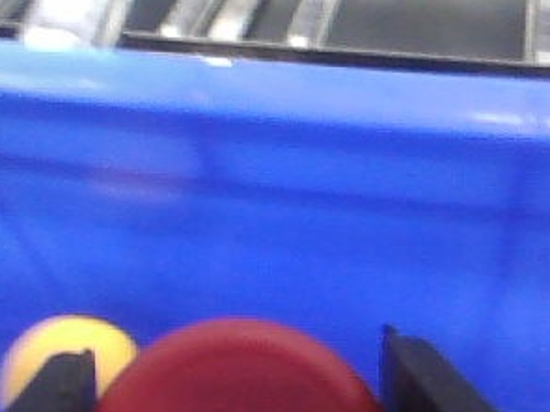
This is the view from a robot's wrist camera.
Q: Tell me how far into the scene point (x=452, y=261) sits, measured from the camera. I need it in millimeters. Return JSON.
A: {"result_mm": 235}
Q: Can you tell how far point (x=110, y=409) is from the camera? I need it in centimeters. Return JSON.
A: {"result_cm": 9.8}
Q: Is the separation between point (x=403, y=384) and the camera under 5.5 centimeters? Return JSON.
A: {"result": false}
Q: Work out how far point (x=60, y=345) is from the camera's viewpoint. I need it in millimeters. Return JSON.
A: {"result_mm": 257}
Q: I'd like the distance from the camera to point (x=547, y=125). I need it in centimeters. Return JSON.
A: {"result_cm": 18.8}
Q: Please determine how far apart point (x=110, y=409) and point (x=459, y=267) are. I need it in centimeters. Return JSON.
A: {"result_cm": 15.2}
